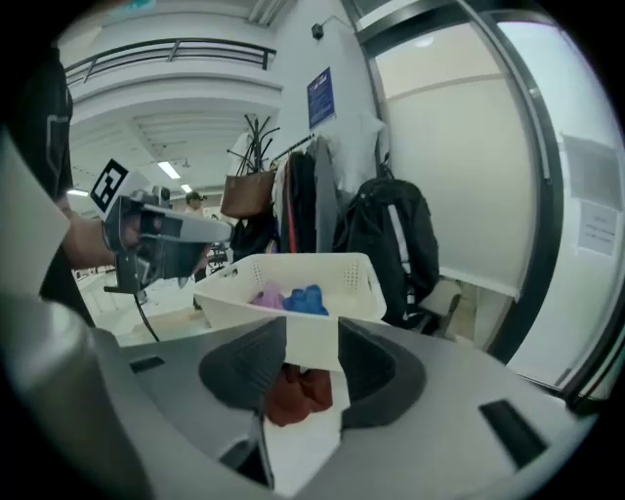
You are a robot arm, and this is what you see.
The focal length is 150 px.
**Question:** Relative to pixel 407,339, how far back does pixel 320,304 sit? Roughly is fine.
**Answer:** 306 millimeters

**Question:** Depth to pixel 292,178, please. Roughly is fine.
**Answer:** 691 millimeters

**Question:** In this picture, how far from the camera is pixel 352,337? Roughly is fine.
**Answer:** 91 millimeters

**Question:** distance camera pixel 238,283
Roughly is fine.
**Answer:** 388 millimeters

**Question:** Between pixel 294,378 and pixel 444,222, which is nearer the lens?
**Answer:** Pixel 294,378

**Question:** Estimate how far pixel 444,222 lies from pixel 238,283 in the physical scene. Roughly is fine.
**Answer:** 1054 millimeters

